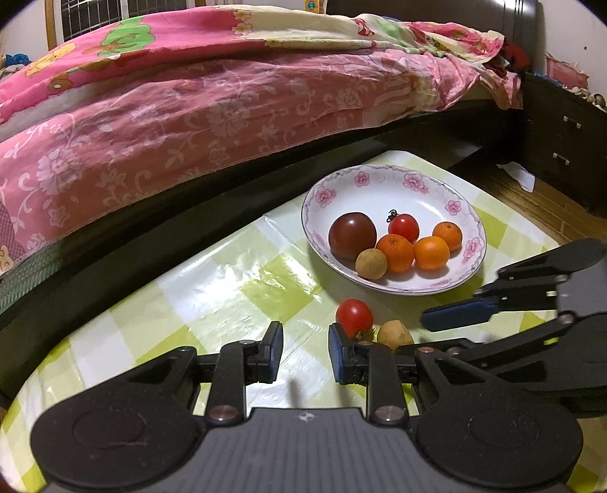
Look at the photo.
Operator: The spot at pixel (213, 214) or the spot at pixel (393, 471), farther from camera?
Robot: The spot at pixel (213, 214)
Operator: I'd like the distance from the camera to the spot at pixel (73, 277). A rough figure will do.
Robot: About 8 inches
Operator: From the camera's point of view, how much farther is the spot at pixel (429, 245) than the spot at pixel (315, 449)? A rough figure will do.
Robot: About 7 inches
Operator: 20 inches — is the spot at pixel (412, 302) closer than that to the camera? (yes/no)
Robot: Yes
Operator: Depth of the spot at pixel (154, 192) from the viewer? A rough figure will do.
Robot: About 9 inches
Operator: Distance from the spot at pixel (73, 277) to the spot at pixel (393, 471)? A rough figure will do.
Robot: About 11 inches
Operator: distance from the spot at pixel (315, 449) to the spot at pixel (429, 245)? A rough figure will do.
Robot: About 9 inches
